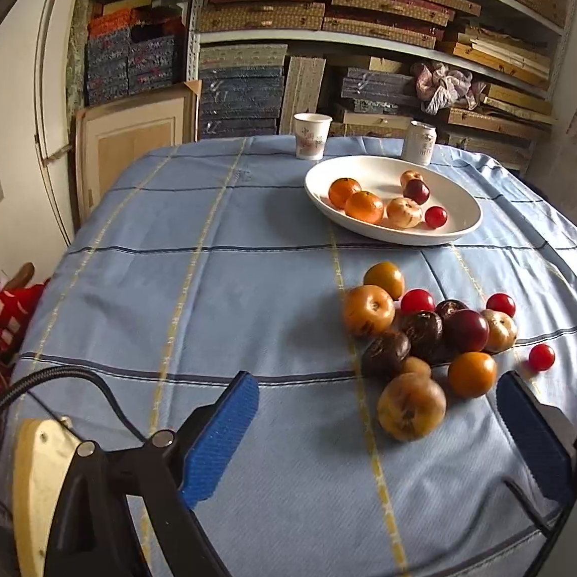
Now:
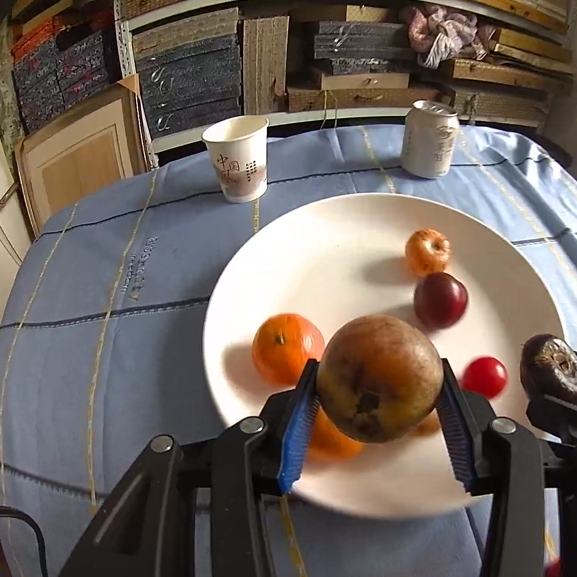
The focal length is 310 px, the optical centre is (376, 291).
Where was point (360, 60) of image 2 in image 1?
[376, 102]
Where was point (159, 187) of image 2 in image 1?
[248, 147]
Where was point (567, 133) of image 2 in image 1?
[545, 177]
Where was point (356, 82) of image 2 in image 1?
[371, 120]
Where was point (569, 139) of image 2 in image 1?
[547, 182]
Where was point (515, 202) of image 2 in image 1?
[471, 184]
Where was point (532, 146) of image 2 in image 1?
[490, 160]
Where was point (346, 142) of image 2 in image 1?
[368, 145]
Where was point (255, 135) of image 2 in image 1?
[324, 122]
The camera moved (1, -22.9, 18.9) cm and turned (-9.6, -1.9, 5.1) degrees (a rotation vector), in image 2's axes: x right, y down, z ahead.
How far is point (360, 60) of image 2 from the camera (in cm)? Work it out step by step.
Same point in image 1: (376, 102)
Lens distortion: too large to triangulate
Depth ≈ 90.5 cm
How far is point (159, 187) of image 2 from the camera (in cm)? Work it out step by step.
Same point in image 1: (248, 147)
Lens distortion: too large to triangulate
Depth ≈ 32.3 cm
